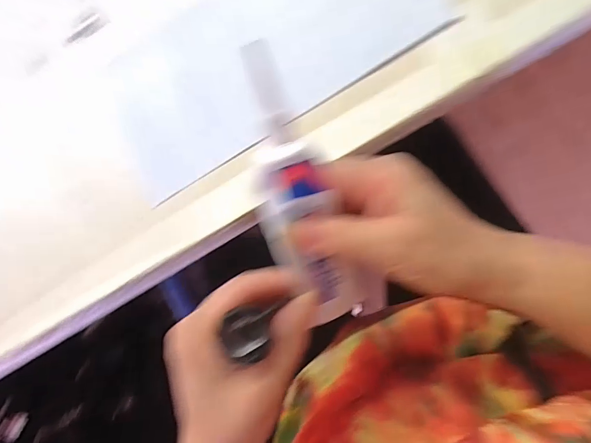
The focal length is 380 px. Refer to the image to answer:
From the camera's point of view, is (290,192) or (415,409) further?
(415,409)

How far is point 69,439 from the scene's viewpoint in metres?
0.63

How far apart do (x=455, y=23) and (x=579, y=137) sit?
0.89 meters

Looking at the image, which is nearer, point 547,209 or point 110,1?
point 110,1

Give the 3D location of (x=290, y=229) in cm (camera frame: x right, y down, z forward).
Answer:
(-0.2, 0.4, 20.0)

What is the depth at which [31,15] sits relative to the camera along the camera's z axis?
30.8 centimetres

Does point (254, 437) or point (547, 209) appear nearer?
point (254, 437)

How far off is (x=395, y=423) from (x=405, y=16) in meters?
0.27

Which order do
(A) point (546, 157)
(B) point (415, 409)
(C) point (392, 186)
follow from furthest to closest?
1. (A) point (546, 157)
2. (B) point (415, 409)
3. (C) point (392, 186)

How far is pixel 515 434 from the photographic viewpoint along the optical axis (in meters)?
0.18

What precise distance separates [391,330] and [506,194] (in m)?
0.84

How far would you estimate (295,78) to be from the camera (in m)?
0.25

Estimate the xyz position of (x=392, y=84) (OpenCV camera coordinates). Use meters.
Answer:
(0.065, -0.091, 0.248)

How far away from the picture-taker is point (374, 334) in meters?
0.34

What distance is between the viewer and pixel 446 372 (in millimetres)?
266

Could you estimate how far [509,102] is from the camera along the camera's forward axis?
0.94 m

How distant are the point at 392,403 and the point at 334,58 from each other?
24.2 centimetres

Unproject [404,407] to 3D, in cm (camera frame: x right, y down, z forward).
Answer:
(7.5, 12.8, 25.6)

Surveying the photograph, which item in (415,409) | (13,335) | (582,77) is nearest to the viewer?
(415,409)

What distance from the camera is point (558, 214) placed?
0.94 m

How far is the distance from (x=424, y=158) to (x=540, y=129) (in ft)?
2.05

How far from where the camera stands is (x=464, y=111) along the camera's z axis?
97.1 centimetres

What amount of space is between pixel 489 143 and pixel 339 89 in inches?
35.04
